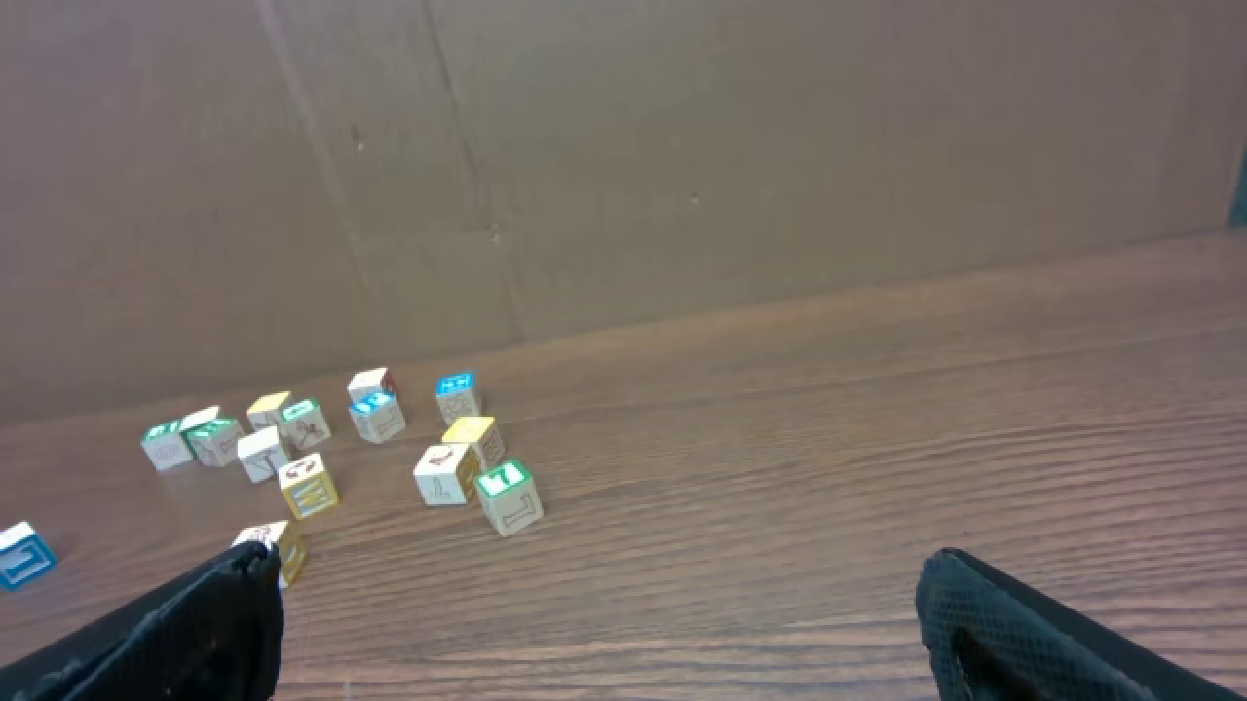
When the teal-sided cube @ (503, 485) is moved to the white cube @ (262, 446), does it go right or left in the photo?
left
Does the teal-sided cube @ (503, 485) come in wider than 0.016 m? (yes/no)
yes
